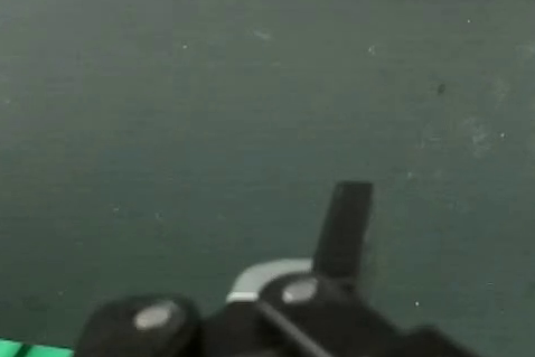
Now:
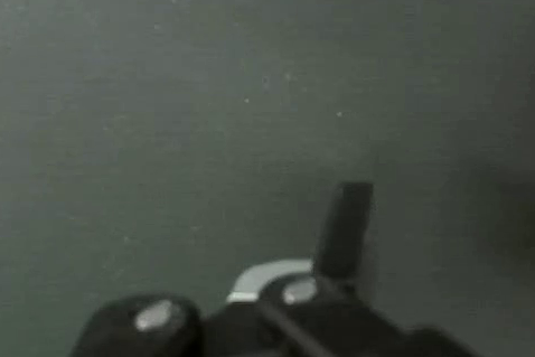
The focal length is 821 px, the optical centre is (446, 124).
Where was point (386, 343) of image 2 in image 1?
on the gripper
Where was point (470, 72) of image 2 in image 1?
out of view
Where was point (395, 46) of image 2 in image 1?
out of view
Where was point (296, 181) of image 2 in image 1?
out of view
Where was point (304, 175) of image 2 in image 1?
out of view
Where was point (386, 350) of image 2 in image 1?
on the gripper
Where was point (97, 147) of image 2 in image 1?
out of view
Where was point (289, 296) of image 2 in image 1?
on the gripper
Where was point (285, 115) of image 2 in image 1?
out of view
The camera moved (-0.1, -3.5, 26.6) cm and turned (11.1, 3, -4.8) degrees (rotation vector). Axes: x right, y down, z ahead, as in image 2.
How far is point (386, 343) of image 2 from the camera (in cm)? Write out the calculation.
In image 1: it moves with the camera, so can't triangulate
Depth by eye ≈ 9.8 cm
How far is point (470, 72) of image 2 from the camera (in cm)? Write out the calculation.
In image 1: out of view, so can't triangulate
Depth by eye ≈ 19.5 cm
